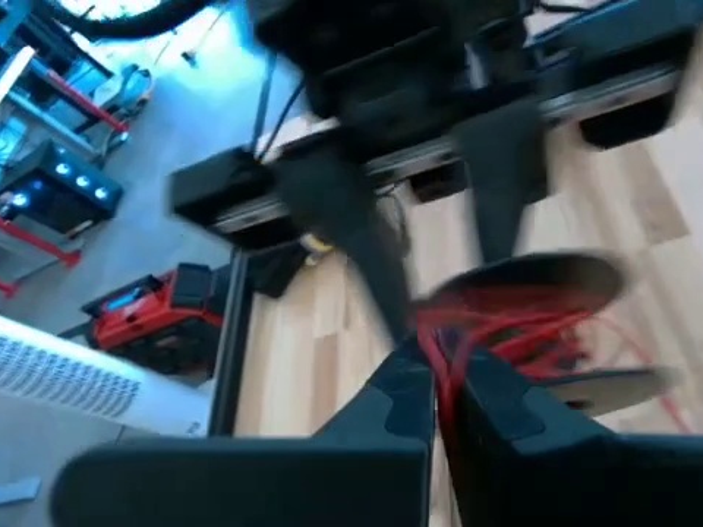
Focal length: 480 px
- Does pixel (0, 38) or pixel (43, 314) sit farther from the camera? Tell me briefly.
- Farther: pixel (0, 38)
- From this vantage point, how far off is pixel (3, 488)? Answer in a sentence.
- Pixel (3, 488) sits about 7.9 ft away.
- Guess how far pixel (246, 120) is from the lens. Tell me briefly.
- Roughly 10.0 ft from the viewpoint.
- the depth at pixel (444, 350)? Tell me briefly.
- About 0.3 ft.
